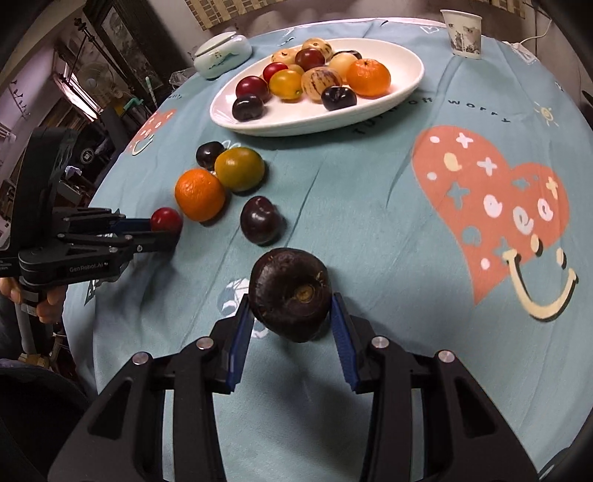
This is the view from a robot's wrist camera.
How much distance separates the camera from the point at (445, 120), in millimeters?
About 149mm

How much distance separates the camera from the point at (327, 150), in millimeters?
About 174mm

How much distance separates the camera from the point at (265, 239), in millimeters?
About 149mm

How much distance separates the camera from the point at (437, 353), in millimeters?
About 63mm

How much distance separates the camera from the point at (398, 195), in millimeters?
About 139mm

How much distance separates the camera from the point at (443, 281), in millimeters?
About 110mm

